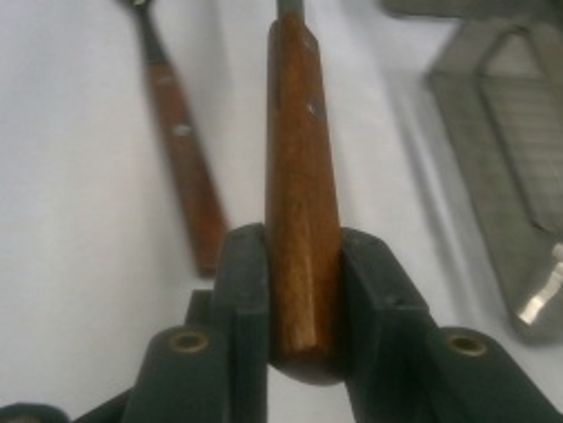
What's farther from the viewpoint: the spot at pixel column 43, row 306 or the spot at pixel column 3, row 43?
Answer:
the spot at pixel column 3, row 43
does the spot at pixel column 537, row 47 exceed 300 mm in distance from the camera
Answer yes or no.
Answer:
no
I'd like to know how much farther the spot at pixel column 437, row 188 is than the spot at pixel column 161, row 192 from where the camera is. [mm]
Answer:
about 40 mm
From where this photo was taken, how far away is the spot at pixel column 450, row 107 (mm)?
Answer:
about 240 mm
